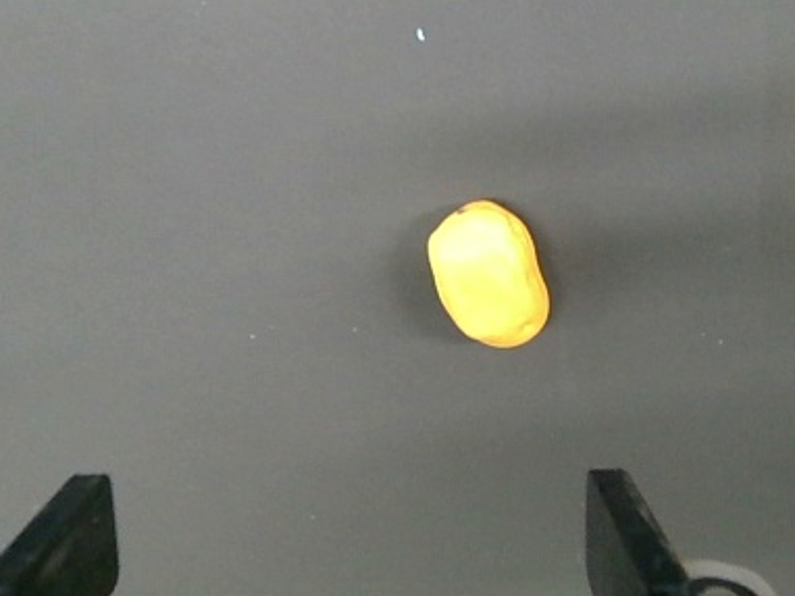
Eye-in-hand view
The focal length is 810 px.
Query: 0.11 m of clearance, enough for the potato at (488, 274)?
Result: Yes.
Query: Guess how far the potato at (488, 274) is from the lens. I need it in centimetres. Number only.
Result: 47.2
